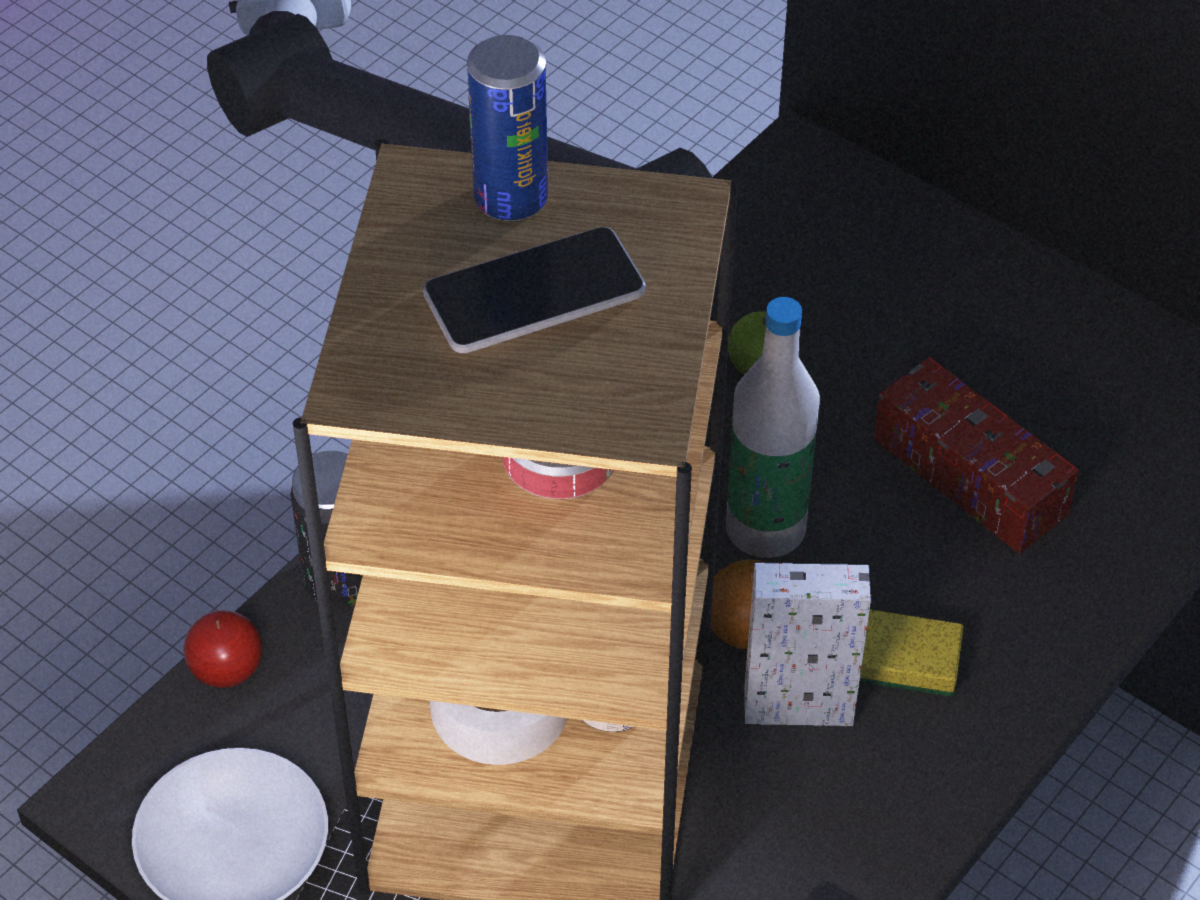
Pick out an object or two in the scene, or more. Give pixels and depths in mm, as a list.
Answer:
- bowl (230, 828): 2198 mm
- phone (533, 289): 1756 mm

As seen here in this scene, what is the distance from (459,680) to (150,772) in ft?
1.445

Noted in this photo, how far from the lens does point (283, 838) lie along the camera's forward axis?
2192mm

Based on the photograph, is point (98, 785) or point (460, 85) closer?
point (98, 785)

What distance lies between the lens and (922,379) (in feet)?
7.999

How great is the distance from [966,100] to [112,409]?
4.203 feet

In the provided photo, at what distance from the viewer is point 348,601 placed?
2339mm

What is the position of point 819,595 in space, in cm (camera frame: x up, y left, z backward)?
(-12.1, -18.3, -212.7)

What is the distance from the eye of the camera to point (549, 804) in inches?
79.95

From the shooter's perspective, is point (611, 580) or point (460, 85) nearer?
point (611, 580)

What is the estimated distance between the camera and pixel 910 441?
2.432 meters

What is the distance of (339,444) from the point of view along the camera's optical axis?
129.36 inches

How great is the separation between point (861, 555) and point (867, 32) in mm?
576

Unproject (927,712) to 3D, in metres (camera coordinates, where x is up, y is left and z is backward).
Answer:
(-0.234, -0.292, -2.280)

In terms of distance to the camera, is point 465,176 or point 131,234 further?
point 131,234

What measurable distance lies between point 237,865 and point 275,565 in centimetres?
101.4

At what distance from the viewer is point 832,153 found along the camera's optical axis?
2.734 m

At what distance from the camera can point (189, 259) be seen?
349.4 centimetres
